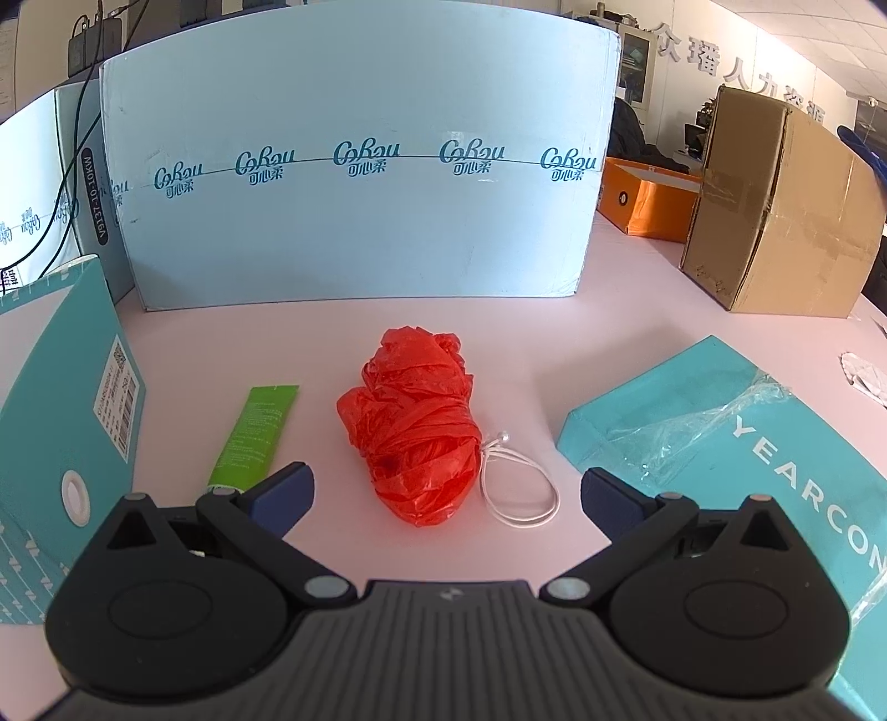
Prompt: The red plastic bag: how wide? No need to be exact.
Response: 6 centimeters, roughly.

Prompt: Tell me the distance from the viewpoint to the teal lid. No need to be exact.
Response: 21 centimeters, roughly.

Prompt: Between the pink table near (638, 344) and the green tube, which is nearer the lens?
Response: It looks like the green tube is nearer.

